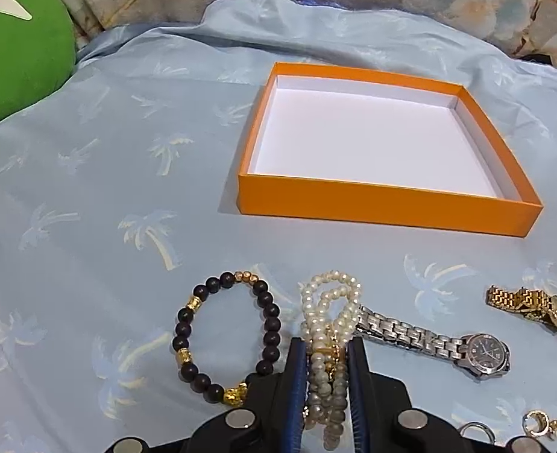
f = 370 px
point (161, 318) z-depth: 18.0 centimeters
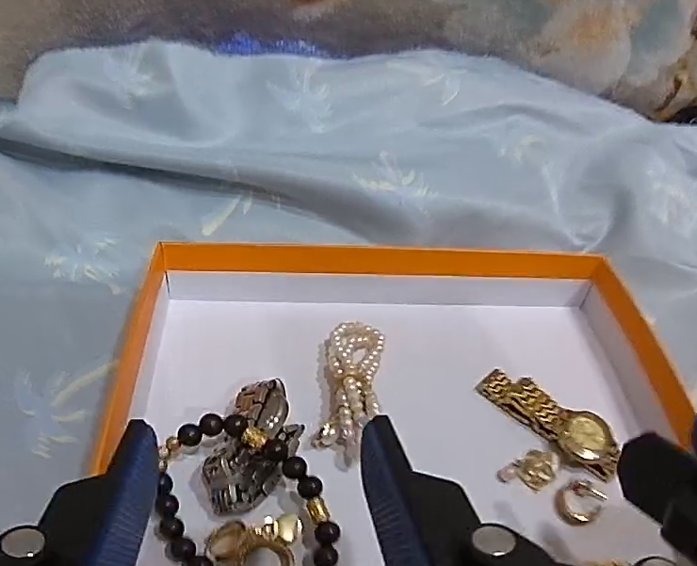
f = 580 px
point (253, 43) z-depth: 34.1 centimeters
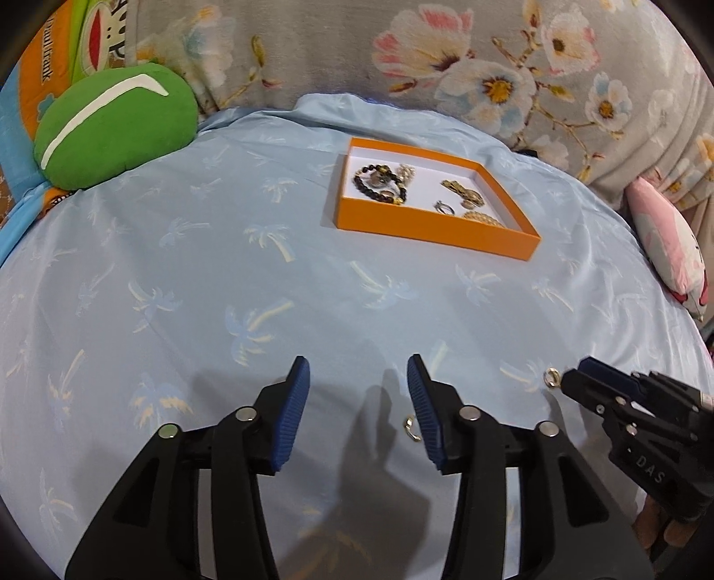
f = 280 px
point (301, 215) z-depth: 24.4 centimeters
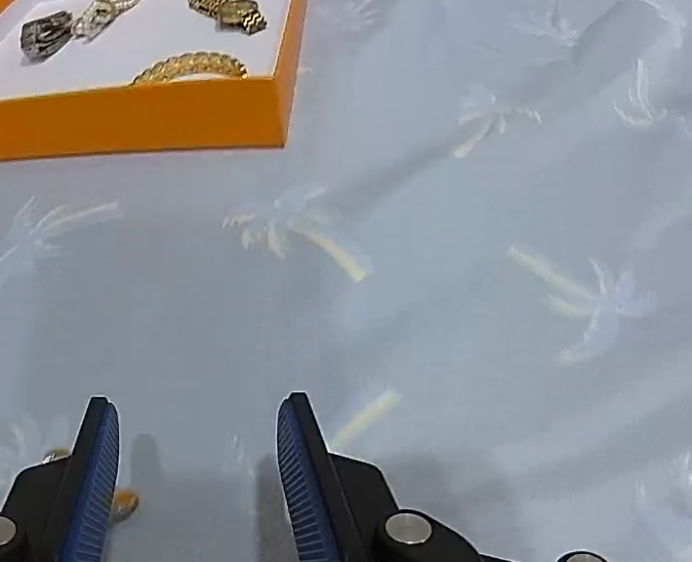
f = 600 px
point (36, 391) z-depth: 15.4 centimeters
